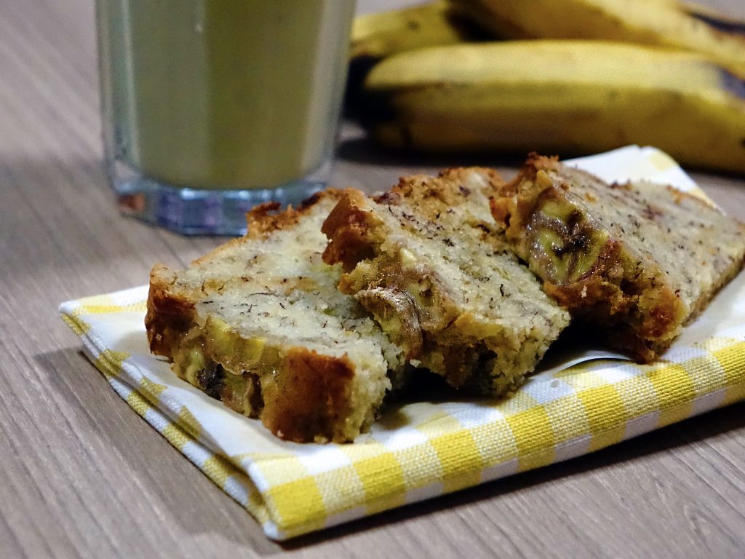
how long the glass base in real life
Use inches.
The physical length of the glass base comes to roughly 2.3 inches.
